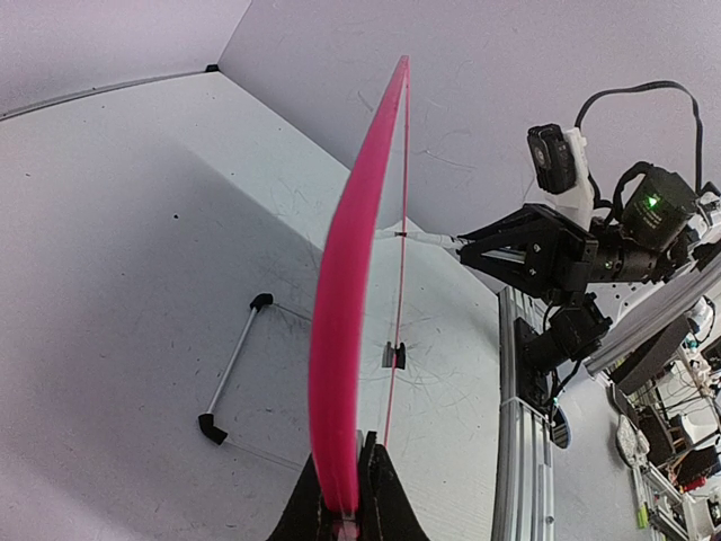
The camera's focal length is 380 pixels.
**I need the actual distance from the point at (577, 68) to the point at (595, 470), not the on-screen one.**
699 millimetres

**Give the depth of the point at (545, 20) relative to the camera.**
494 millimetres

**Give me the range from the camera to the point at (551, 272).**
292 millimetres

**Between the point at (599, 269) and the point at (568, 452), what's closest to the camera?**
the point at (599, 269)

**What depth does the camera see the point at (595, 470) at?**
515 millimetres

